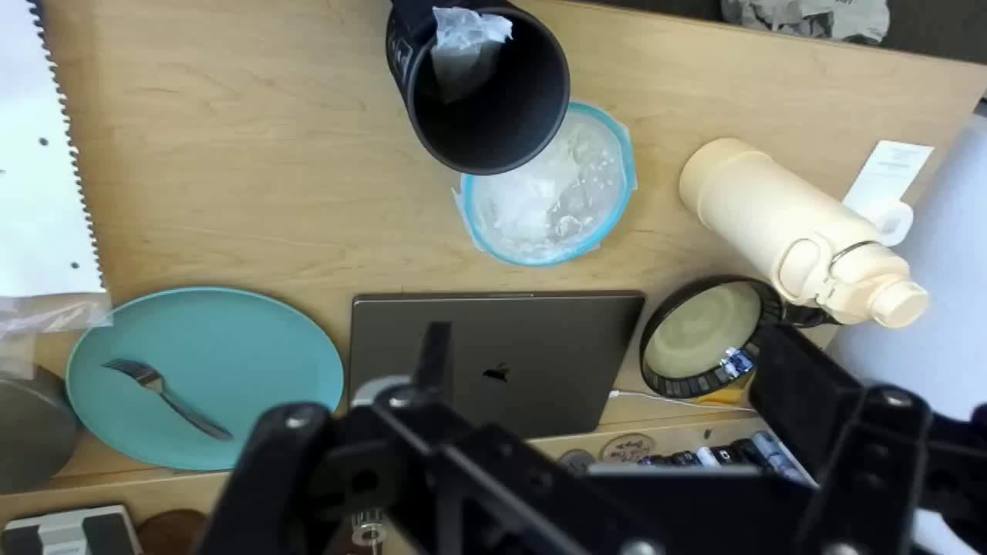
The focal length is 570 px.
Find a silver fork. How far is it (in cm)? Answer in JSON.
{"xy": [135, 368], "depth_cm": 58.3}
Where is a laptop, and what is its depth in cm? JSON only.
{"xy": [540, 341], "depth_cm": 70.5}
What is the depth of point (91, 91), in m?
0.44
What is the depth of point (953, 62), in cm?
63.5
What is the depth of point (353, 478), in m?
0.11
